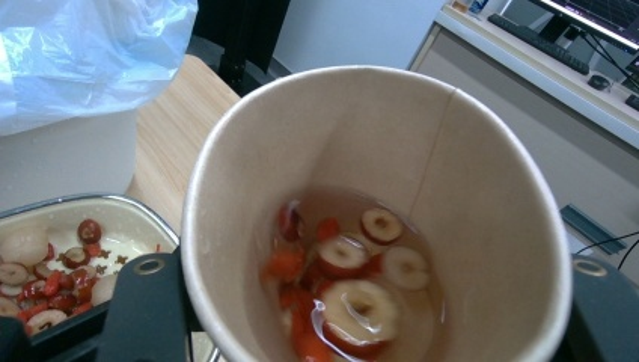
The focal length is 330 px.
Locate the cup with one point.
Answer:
(469, 227)

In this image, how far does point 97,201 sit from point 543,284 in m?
0.232

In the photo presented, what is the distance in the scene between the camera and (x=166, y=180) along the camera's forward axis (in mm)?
392

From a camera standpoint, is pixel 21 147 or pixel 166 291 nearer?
pixel 166 291

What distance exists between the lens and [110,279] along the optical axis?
18.6cm

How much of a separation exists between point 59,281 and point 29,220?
4.0 cm

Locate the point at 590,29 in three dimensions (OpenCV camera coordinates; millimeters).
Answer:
(1088, -607, 1305)

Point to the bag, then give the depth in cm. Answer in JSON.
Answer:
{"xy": [82, 46], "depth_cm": 17.1}

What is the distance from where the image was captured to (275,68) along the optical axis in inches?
74.30

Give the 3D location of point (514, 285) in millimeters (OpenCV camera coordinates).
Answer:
(44, 23, 73)

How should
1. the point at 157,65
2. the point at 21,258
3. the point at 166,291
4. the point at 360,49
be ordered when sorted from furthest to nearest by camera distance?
the point at 360,49 → the point at 157,65 → the point at 21,258 → the point at 166,291

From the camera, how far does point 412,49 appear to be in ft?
4.426

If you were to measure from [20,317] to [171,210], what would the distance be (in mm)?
208

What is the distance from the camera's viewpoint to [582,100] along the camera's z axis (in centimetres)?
100.8

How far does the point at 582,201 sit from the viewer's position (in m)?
1.124

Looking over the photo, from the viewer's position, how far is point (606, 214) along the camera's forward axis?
1090 millimetres

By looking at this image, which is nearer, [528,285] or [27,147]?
[528,285]

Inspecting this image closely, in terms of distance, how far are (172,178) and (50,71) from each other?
0.247 m

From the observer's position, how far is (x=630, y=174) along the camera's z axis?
1.014m
